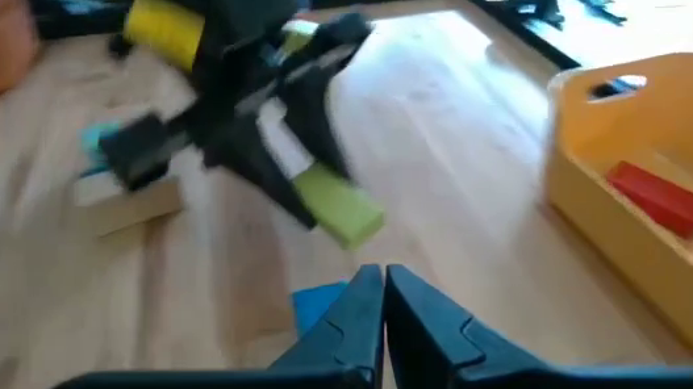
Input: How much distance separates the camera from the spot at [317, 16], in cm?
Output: 55.7 cm
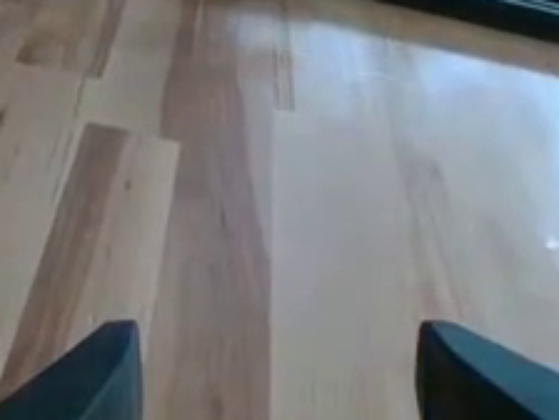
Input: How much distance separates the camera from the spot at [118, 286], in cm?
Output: 29.6 cm
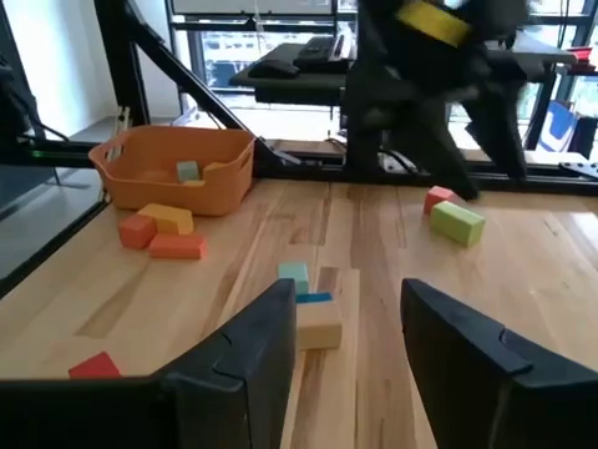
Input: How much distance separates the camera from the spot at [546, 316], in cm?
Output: 38.5 cm
